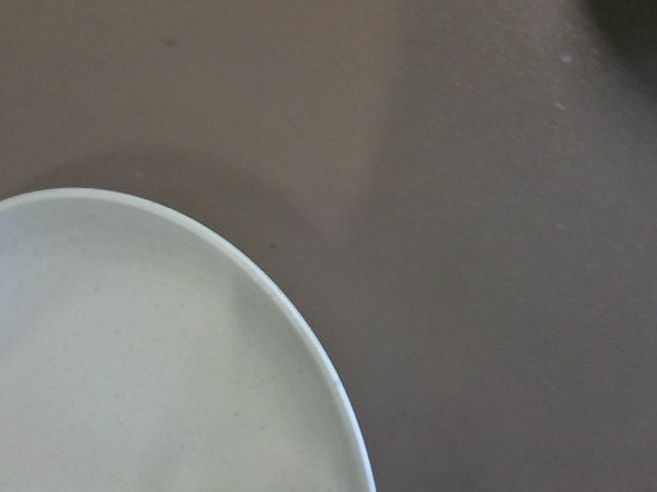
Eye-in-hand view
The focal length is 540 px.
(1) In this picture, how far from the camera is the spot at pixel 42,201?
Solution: 17.8 cm
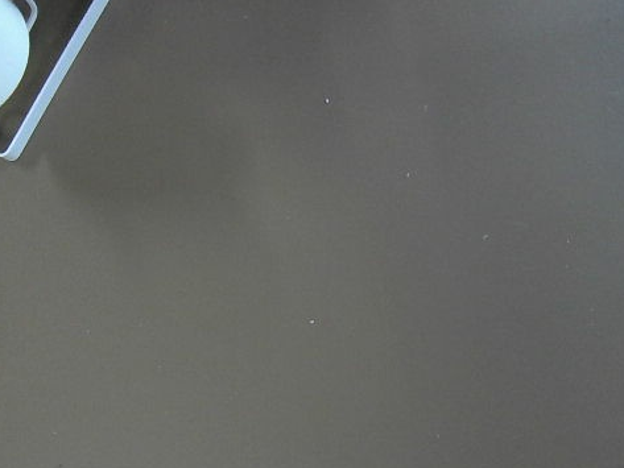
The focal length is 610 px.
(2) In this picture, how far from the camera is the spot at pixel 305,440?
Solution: 36.2 cm
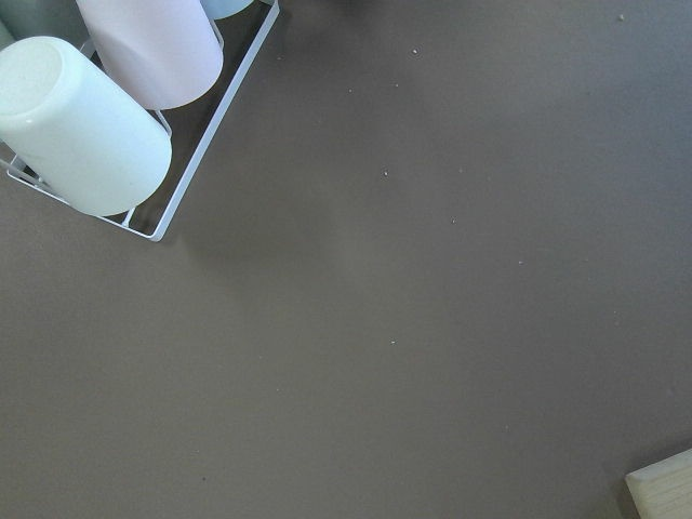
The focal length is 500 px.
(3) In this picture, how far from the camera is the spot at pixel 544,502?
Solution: 36.1 cm
